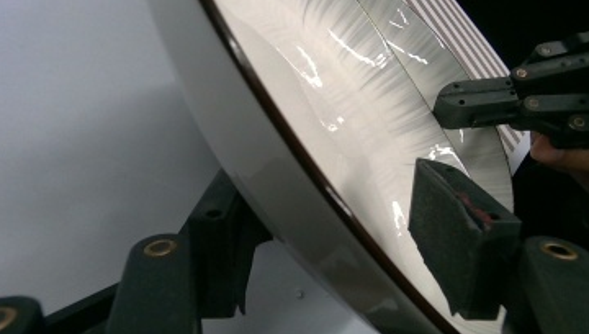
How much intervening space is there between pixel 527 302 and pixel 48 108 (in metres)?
0.149

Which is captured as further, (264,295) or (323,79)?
(323,79)

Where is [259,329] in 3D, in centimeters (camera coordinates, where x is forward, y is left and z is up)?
(13.0, 1.3, -6.0)

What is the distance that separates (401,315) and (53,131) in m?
0.124

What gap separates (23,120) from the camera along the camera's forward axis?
119 mm

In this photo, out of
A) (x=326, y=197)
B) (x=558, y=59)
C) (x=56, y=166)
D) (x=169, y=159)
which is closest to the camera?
(x=326, y=197)

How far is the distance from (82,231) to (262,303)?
67mm

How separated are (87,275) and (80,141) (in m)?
0.047

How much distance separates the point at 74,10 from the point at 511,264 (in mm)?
176

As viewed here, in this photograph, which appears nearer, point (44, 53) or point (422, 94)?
point (44, 53)

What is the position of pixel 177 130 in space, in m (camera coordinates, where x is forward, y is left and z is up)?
(0.149, 0.049, 0.015)

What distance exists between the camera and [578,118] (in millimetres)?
175

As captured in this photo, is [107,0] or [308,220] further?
[107,0]

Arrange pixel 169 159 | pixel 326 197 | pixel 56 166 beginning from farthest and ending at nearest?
pixel 169 159
pixel 56 166
pixel 326 197

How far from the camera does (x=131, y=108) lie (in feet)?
0.466

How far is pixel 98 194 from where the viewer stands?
122 mm

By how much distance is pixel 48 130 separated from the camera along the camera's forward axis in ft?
0.399

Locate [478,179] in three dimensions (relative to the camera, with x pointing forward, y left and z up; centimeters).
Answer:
(20.9, -11.0, -0.7)

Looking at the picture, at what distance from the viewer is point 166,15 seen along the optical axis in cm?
6.1

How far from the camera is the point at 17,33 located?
0.131m

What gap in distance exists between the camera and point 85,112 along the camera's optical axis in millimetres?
132

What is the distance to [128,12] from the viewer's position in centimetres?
16.2

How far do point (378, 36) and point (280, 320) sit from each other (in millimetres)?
164
